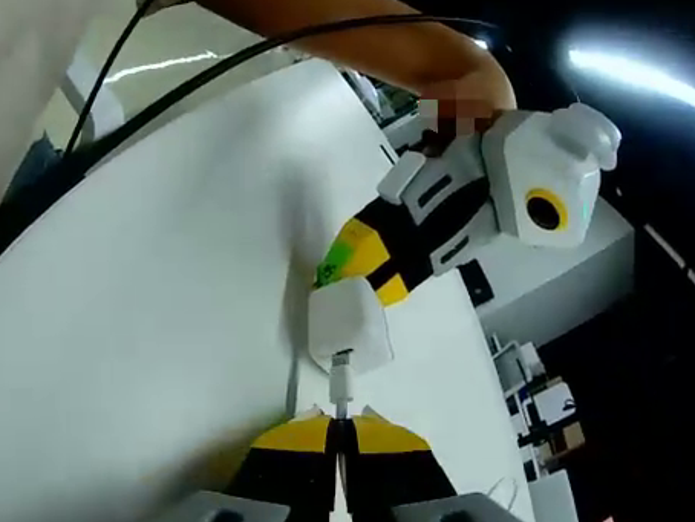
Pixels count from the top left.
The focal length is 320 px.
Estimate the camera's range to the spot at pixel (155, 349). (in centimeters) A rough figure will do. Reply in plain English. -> The spot at pixel (155, 349) has a depth from the camera of 9 centimeters.
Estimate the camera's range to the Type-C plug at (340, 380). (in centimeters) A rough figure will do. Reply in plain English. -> The Type-C plug at (340, 380) has a depth from the camera of 13 centimeters.
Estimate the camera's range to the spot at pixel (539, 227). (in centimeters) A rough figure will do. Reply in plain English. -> The spot at pixel (539, 227) has a depth from the camera of 16 centimeters.
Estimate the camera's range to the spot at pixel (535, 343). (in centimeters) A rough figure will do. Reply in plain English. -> The spot at pixel (535, 343) has a depth from the camera of 292 centimeters.
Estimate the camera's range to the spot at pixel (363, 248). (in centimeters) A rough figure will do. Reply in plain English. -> The spot at pixel (363, 248) has a depth from the camera of 16 centimeters.
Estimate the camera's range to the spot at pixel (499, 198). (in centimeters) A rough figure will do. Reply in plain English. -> The spot at pixel (499, 198) has a depth from the camera of 18 centimeters.
